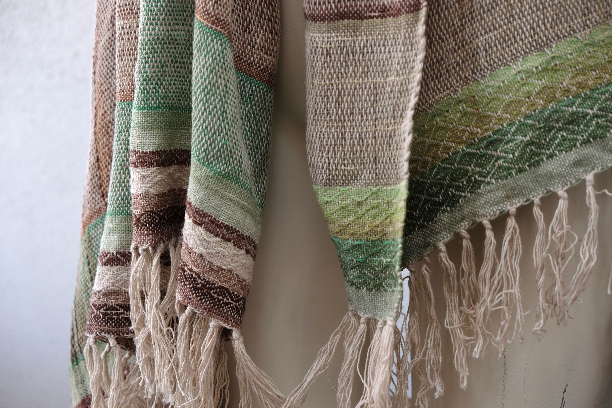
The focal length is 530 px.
Q1. Determine whether the spot at column 524, row 169 is located at a distance greater than 21 cm from the camera. Return a boolean.
A1. true

Q2. Determine whether the cream colored tassel near column 140, row 316 is located at a distance greater than 70 cm from the camera. Return a boolean.
A2. false

Q3. Determine whether the spot at column 98, row 89 is located at a distance greater than 90 cm from the camera. Return a boolean.
A3. false

Q4. Determine whether the spot at column 365, row 141 is located at a distance greater than 21 cm from the camera. Return a boolean.
A4. true

Q5. Determine whether the spot at column 147, row 223 is located at a distance greater than 60 cm from the camera. Return a boolean.
A5. false

Q6. The spot at column 524, row 169 from the cream colored tassel near column 140, row 316, distance (cm)?
A6. 28.3

